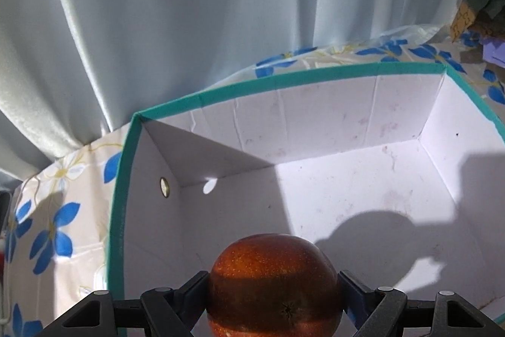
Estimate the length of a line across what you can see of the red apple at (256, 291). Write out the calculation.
Real span ≈ 6.1 cm
Opposite edges: (208, 290), (342, 294)
Span in the image = √((342 - 208)² + (294 - 290)²) = 134 px
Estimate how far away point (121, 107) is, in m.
0.34
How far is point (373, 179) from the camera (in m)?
0.27
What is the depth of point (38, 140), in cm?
29.8
